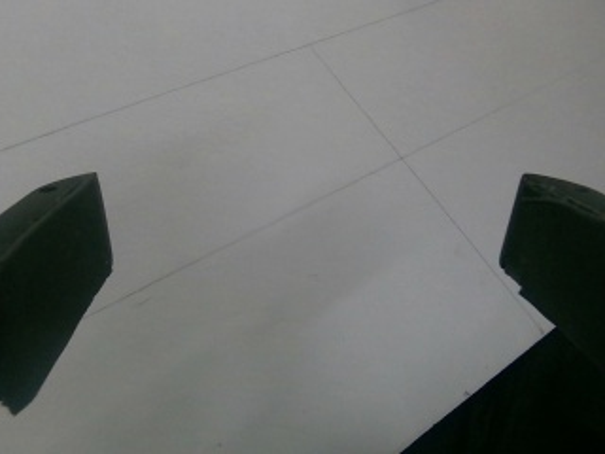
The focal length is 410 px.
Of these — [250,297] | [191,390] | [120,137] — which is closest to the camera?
[191,390]

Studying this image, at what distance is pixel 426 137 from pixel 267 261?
0.387 ft

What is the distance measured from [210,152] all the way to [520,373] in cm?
17.5

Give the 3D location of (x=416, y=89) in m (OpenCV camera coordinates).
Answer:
(0.068, -0.082, 0.248)

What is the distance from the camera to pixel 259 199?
19.7cm

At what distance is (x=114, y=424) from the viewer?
0.472 feet

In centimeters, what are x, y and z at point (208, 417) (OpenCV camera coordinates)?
(-3.5, 7.1, 15.1)

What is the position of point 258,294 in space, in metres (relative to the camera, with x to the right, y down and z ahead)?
(-0.019, 0.029, 0.176)

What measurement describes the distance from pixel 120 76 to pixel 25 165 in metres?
0.068

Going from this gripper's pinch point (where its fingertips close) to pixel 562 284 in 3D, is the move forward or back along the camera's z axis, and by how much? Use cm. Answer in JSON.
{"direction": "back", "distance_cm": 2.7}

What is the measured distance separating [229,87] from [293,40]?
0.057m

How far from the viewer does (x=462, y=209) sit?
0.708 feet

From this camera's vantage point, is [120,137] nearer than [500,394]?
No

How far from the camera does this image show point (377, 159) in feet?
0.721

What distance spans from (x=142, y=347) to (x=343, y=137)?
143 millimetres

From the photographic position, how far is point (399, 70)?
253 mm

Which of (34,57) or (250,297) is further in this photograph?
(34,57)

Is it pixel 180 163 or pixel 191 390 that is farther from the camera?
pixel 180 163

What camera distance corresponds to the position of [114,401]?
147 millimetres

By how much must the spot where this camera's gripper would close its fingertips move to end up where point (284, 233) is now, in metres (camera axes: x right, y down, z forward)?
(-0.007, 0.008, 0.083)

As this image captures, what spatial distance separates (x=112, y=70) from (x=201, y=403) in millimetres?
175

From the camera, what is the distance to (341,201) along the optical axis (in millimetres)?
204

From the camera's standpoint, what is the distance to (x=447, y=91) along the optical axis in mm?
251

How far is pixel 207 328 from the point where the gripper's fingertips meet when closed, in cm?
8.3

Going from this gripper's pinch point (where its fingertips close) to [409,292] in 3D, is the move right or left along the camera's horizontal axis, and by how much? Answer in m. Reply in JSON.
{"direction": "right", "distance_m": 0.050}

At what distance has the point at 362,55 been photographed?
0.253m

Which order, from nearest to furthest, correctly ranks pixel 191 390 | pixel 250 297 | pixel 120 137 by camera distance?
pixel 191 390 < pixel 250 297 < pixel 120 137
